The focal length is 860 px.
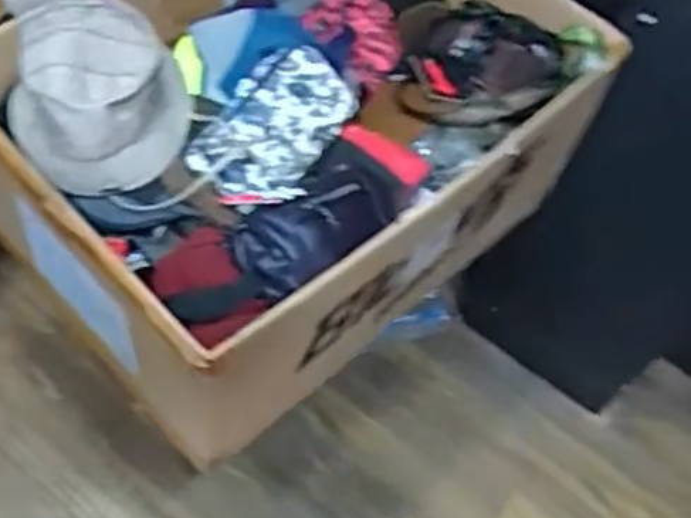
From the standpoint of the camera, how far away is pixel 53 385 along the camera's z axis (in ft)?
5.079

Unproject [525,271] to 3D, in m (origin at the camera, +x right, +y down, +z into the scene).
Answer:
(0.313, 0.022, 1.558)

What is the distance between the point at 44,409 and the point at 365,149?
2.753ft

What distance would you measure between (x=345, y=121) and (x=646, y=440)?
37.17 inches

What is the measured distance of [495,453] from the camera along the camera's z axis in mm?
1639

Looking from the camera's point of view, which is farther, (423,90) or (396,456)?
(396,456)

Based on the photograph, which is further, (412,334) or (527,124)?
(412,334)

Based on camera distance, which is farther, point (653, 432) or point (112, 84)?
point (653, 432)

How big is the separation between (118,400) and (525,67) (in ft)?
2.970

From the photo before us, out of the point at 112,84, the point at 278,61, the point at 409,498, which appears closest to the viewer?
the point at 112,84

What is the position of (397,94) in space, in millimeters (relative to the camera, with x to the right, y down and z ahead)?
(68, -216, 1141)

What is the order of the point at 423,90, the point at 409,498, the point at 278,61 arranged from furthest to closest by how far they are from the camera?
the point at 409,498 → the point at 423,90 → the point at 278,61

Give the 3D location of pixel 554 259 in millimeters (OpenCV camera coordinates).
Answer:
(354, 0, 1525)

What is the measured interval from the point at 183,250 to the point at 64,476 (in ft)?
2.650

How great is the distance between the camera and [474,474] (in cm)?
162.2

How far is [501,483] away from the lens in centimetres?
161.7

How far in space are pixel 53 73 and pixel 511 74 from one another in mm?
611

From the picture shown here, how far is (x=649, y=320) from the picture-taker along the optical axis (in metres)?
1.510

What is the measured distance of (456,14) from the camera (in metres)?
1.194

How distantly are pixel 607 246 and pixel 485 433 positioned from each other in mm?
431

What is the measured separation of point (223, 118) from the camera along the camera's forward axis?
99.2 centimetres

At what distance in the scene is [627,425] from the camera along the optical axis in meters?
1.660

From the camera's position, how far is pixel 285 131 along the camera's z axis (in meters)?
0.994
